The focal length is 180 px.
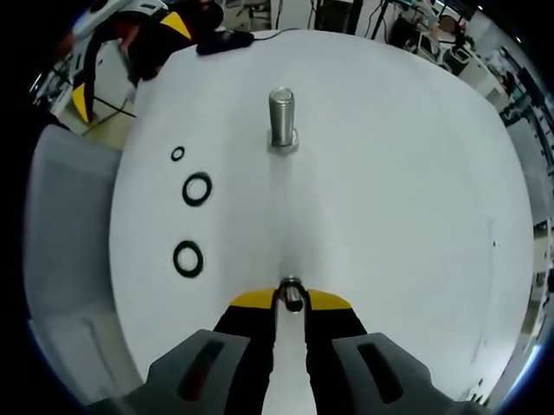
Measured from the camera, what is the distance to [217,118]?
0.610 ft

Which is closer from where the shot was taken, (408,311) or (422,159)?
(408,311)

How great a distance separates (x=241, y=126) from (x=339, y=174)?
11.6 cm

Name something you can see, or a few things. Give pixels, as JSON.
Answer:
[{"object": "small bolt", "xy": [293, 293]}]

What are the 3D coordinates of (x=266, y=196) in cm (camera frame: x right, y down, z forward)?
(-1.6, -1.3, 16.4)

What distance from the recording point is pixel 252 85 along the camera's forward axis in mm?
198

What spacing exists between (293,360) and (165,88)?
0.410 meters

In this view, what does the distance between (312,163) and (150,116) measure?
0.821 ft

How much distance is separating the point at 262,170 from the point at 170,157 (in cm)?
11.3

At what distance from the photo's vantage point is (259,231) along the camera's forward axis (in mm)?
157

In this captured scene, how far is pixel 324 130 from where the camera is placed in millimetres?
180

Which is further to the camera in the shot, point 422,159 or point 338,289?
point 422,159

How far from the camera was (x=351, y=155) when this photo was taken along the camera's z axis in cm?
17.4

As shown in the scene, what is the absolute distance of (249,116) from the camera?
18.5cm

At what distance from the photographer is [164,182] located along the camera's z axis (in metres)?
0.169

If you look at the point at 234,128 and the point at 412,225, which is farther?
the point at 234,128

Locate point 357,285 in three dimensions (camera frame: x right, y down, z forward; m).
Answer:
(0.067, 0.067, 0.146)

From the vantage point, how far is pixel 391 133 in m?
0.182
